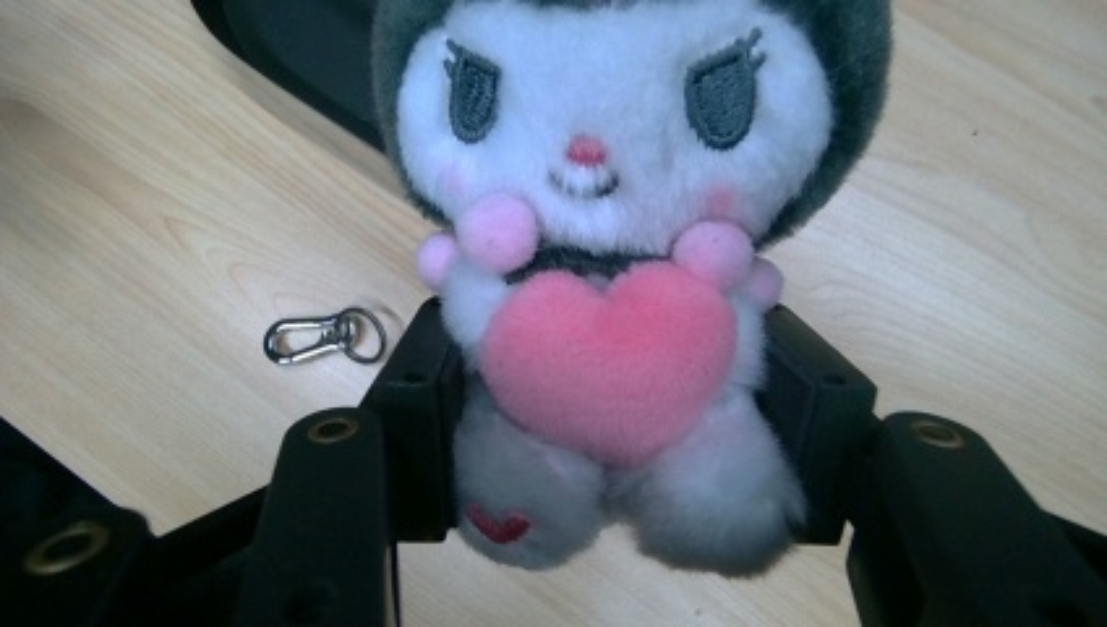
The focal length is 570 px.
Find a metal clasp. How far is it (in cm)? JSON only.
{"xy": [340, 327], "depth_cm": 28.1}
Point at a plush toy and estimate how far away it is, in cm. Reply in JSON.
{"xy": [596, 270], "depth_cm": 7.8}
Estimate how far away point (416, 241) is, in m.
0.285
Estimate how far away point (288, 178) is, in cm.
29.4
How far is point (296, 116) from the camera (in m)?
0.296
